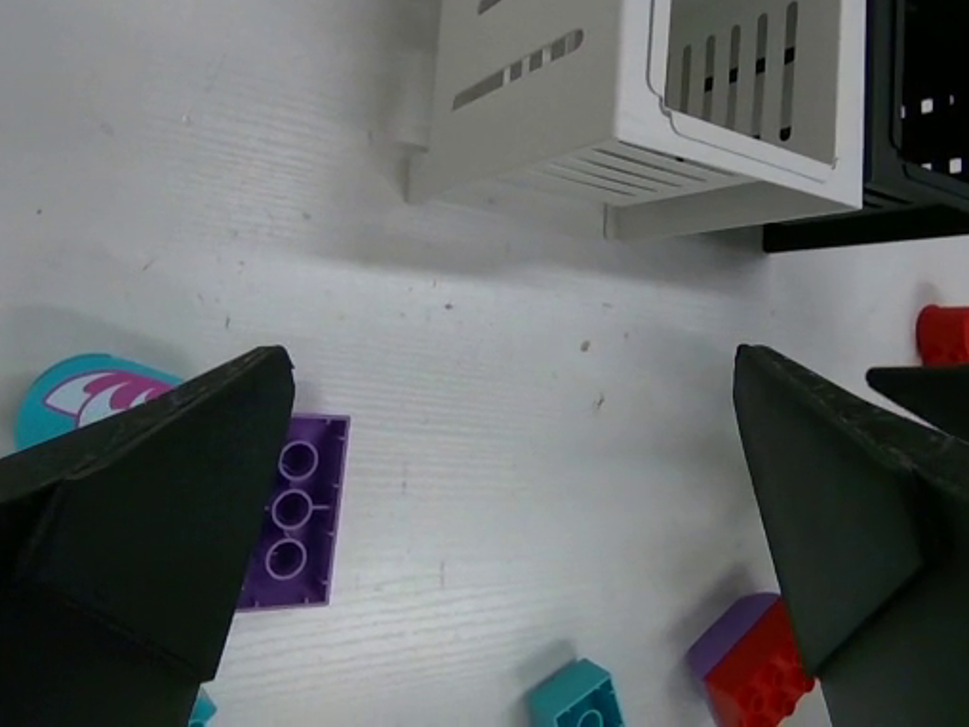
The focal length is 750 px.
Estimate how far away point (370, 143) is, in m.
0.29
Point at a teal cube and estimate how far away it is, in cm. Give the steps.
Location: (575, 697)
Edges: (530, 692), (613, 692)
Span in the image = 613 - 530 = 83 px
Physical span: about 3.5 cm
Distance from the camera = focal length * physical span / span in the image = 750 * 3.5 / 83 = 31.6 cm
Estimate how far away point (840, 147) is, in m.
0.24
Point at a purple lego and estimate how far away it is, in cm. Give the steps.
Location: (292, 556)
Edges: (281, 605), (336, 417)
Span in the image = sqrt((336 - 281)^2 + (605 - 417)^2) = 196 px
Physical span: about 6.3 cm
Distance from the camera = focal length * physical span / span in the image = 750 * 6.3 / 196 = 24.1 cm
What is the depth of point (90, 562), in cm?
8.5
